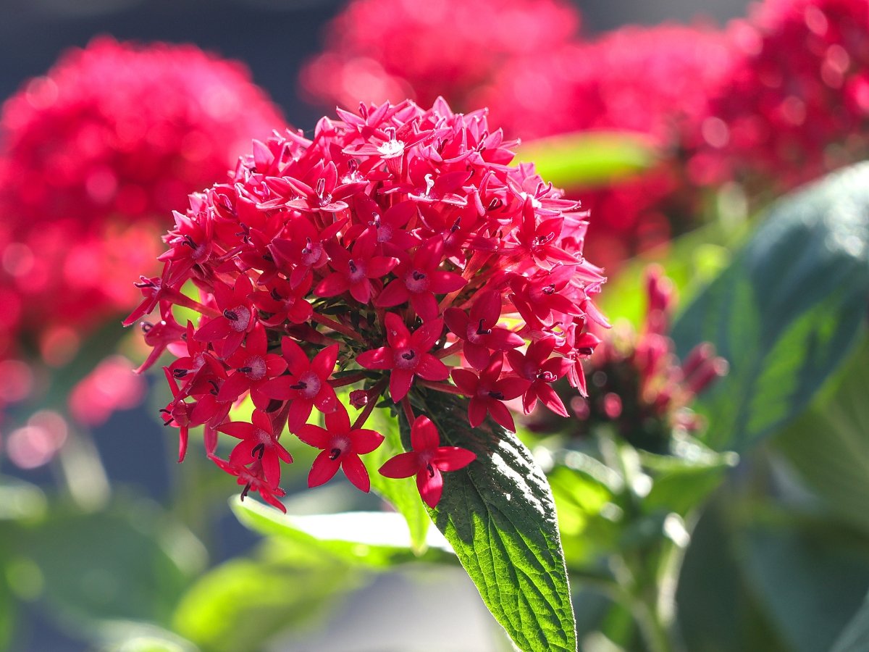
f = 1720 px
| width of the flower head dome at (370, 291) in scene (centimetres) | 7 |
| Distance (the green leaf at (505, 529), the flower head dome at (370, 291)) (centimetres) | 4 |
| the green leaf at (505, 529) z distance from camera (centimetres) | 27 |
